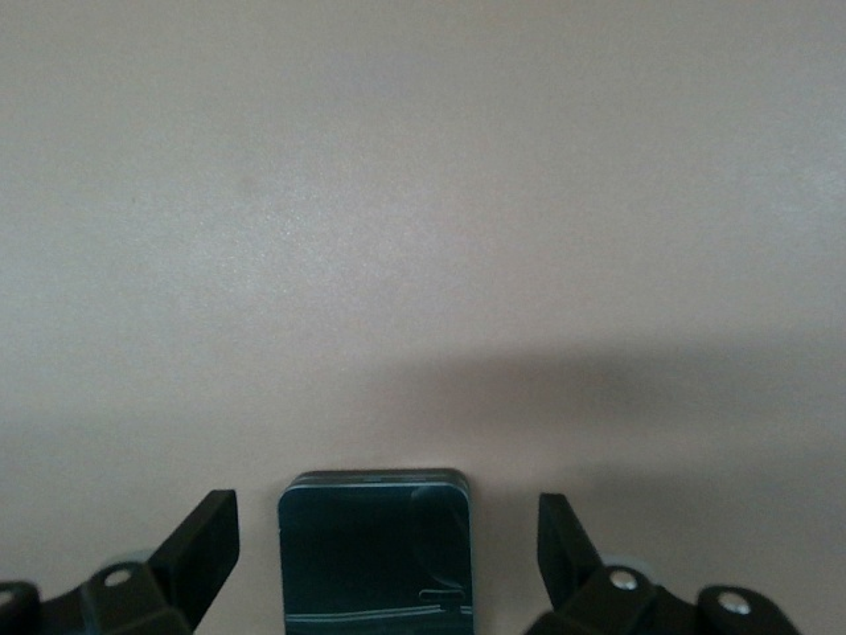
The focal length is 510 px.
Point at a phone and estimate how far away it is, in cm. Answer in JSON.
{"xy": [374, 543], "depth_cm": 18.8}
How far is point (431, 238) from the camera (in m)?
0.20
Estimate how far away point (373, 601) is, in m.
0.19
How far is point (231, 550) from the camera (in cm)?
14.6
